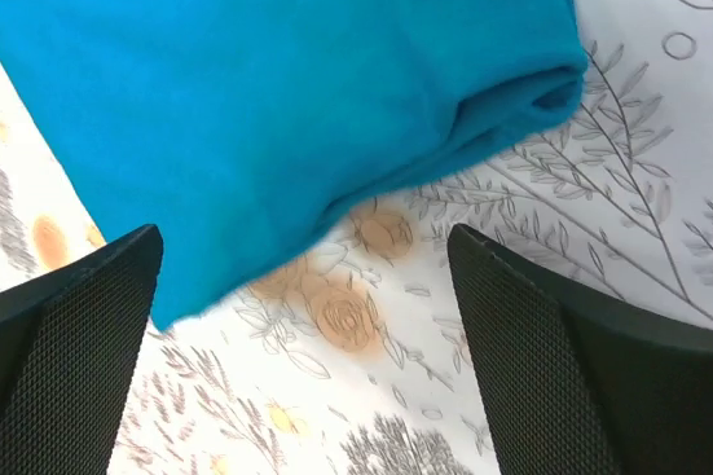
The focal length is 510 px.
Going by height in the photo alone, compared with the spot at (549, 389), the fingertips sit higher.
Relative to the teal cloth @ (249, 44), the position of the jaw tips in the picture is lower.
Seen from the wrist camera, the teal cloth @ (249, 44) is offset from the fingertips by 2 cm left.
